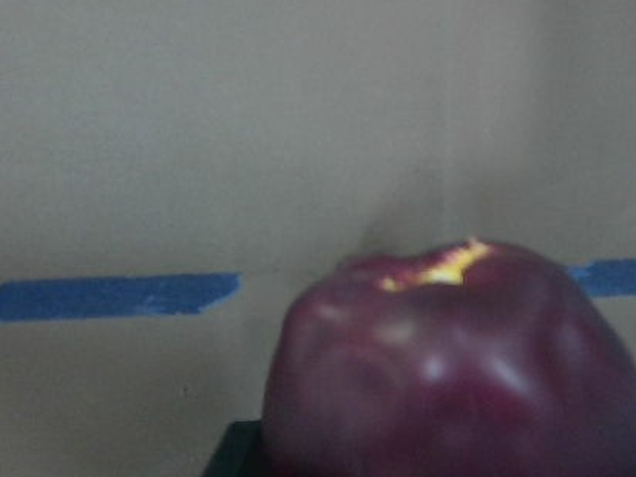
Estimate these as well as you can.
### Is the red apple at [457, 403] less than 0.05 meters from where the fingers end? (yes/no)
yes

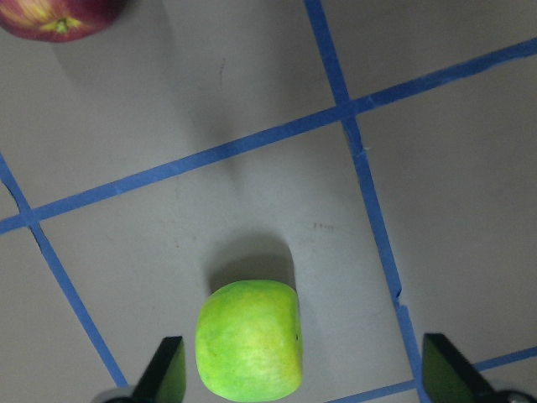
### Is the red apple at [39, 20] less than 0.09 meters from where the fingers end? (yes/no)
no

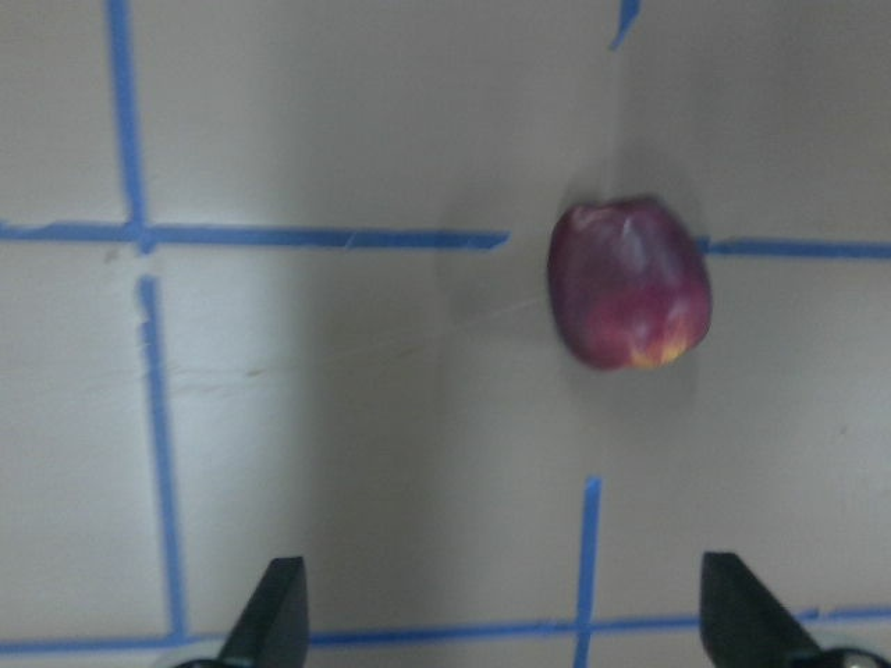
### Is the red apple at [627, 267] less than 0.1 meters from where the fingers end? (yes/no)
no

